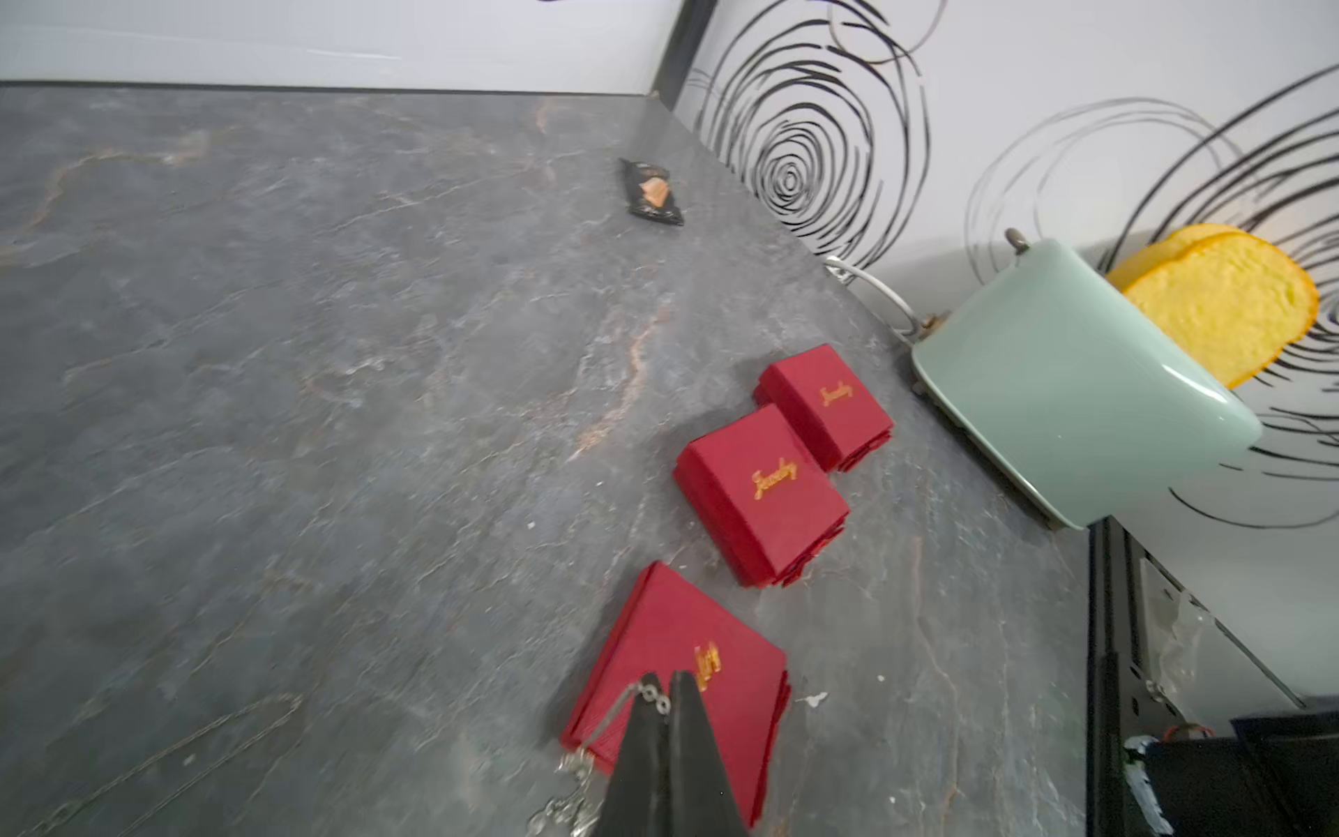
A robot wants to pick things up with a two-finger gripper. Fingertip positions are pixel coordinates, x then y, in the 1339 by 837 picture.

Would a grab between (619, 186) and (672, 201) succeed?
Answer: Yes

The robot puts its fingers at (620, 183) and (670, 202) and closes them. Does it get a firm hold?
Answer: Yes

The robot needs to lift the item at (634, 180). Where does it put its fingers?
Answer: [[608, 174], [679, 196]]

